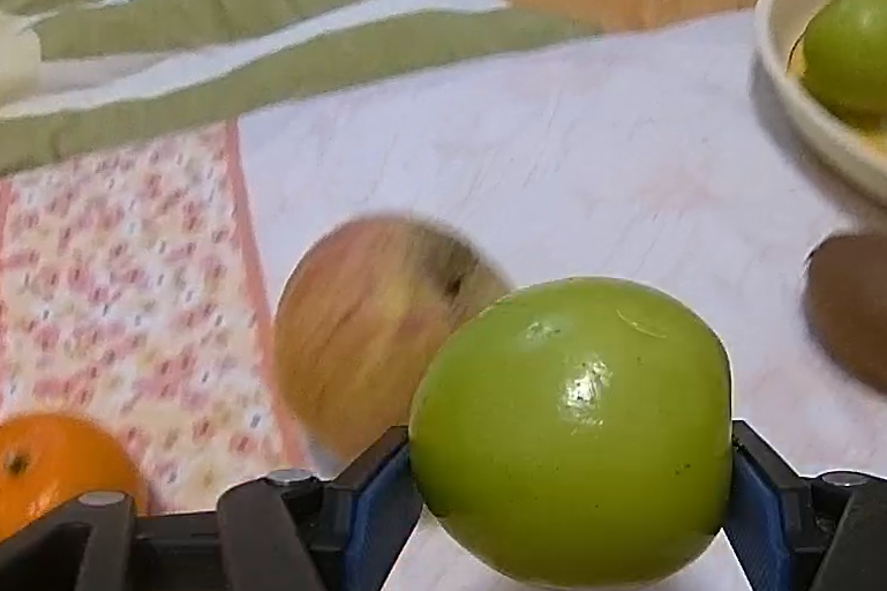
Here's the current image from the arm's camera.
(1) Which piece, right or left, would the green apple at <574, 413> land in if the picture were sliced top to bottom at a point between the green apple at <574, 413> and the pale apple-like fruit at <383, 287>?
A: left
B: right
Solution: B
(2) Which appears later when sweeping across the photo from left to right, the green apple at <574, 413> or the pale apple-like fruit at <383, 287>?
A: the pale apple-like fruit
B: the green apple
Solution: B
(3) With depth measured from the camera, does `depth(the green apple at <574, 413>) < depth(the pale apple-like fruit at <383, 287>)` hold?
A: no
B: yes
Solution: B
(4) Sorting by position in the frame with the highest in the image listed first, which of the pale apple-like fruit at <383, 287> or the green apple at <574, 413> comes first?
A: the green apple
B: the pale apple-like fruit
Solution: B
